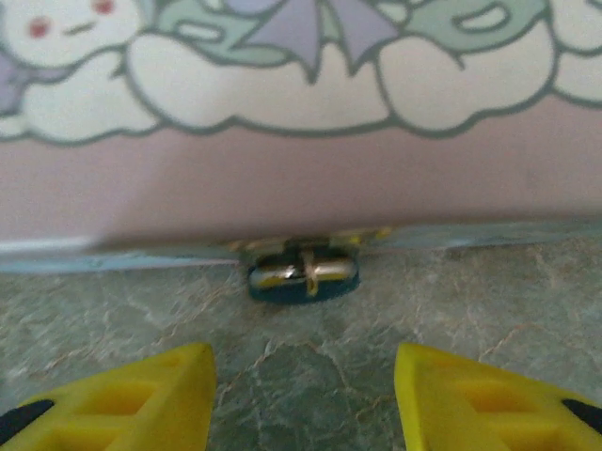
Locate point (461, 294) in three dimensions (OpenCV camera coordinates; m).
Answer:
(0.046, 0.021, 0.107)

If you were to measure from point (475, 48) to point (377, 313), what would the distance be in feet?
0.265

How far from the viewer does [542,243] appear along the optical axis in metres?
0.110

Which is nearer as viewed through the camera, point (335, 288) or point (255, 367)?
point (335, 288)

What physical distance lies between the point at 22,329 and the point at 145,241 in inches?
3.83

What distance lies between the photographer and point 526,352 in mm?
104

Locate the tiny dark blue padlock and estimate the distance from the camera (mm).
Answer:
(303, 278), 65 mm

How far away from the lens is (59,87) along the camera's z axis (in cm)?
3.6

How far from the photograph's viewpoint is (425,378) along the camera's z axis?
7.5 cm

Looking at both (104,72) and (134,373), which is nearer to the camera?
(104,72)

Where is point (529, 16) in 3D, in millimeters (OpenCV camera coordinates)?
(24, -22, 39)

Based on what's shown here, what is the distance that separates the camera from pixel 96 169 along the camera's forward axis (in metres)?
0.035

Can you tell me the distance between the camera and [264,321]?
0.104 m

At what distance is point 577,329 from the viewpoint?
0.106m

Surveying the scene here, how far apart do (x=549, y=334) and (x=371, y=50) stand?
0.346 feet

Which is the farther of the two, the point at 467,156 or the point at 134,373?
the point at 134,373

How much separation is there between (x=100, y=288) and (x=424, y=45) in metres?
0.105

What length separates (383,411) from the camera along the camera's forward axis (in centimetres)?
10.1

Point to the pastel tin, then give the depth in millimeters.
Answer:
(301,179), 35 millimeters
